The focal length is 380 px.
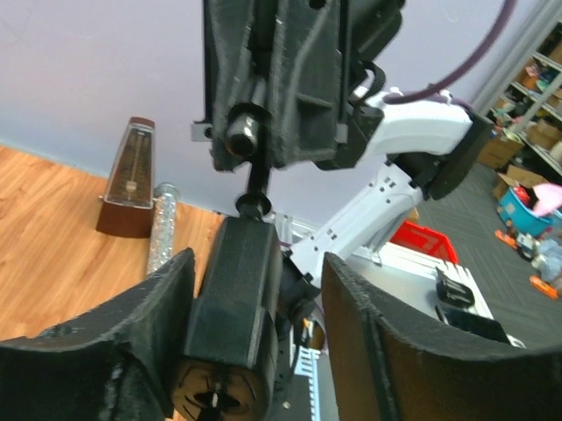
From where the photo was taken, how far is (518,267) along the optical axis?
299.0cm

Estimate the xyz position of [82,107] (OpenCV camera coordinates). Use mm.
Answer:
(-393, -204, 730)

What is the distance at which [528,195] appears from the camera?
11.737 feet

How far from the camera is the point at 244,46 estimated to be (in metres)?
0.136

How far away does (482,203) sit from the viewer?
3740mm

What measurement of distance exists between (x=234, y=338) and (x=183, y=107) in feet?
2.288

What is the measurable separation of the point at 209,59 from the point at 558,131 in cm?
512.7

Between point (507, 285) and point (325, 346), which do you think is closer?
point (325, 346)

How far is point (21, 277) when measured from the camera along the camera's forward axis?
523mm

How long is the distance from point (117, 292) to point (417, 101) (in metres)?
0.489

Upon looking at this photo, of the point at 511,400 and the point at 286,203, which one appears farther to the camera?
the point at 286,203

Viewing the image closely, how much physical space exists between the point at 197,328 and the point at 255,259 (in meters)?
0.027

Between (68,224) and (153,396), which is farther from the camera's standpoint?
(68,224)

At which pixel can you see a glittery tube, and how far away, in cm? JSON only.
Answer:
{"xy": [162, 228], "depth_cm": 65.2}

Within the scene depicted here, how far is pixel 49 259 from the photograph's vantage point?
1.844ft

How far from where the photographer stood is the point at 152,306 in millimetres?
89

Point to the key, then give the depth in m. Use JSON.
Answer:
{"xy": [257, 180], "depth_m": 0.129}

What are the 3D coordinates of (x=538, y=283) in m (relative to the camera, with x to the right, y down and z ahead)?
(1.904, 0.544, 2.882)

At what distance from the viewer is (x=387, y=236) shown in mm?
889
